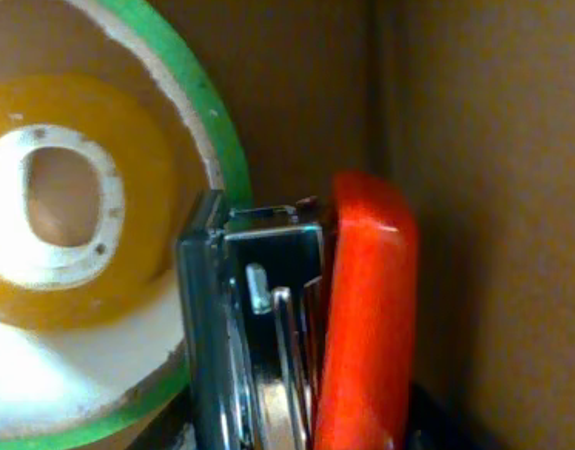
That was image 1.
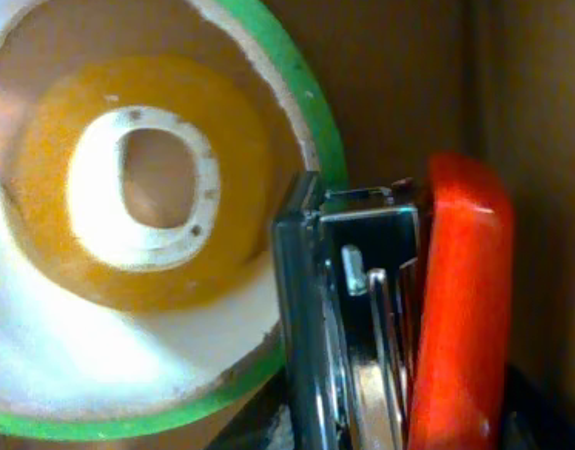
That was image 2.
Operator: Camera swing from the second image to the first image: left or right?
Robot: right
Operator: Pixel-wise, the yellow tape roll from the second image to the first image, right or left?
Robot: left
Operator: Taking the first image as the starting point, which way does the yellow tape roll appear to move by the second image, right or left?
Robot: right
